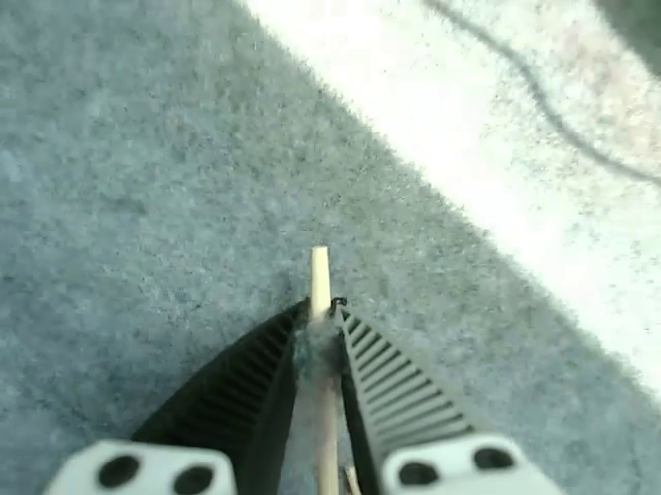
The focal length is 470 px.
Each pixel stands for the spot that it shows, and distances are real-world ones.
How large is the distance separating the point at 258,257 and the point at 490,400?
0.09 metres

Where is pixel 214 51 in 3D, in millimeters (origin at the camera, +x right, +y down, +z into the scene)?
(-34, -58, 137)

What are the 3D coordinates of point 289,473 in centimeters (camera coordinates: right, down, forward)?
(-1.3, 7.4, 15.3)

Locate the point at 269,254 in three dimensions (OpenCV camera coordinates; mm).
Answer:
(-19, 2, 146)

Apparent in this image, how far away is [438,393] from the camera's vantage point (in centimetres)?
9.5

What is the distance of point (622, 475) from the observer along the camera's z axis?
167 mm

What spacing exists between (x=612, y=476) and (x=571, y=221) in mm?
94

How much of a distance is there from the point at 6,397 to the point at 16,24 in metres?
0.11

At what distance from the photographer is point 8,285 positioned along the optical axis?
0.455 ft

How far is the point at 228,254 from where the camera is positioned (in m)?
0.14

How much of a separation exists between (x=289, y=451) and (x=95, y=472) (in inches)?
3.51

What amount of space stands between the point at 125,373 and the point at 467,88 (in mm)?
139

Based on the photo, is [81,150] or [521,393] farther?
[521,393]

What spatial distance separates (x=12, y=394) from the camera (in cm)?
14.2

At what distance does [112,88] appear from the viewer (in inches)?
5.34

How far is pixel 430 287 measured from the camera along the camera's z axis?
152 millimetres

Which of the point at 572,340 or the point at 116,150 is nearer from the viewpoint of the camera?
the point at 116,150

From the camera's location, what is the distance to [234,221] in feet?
0.47

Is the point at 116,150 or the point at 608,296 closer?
the point at 116,150

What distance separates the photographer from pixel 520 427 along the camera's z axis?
161 millimetres

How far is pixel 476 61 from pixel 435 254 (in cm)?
6.2
